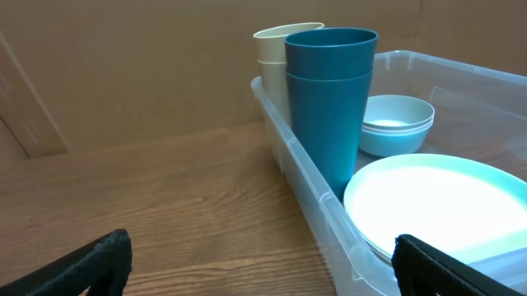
Question: Give me the range from the camera to the blue cup @ x=330, y=53.
Answer: 22.8 cm.

Question: Identify whether the blue cup @ x=330, y=53 is left or right of the gripper in the image.
Answer: Right.

Question: How far above or below the gripper's pointing line is the blue cup @ x=330, y=53 in the wrist camera image?
Answer: 4.5 cm up.

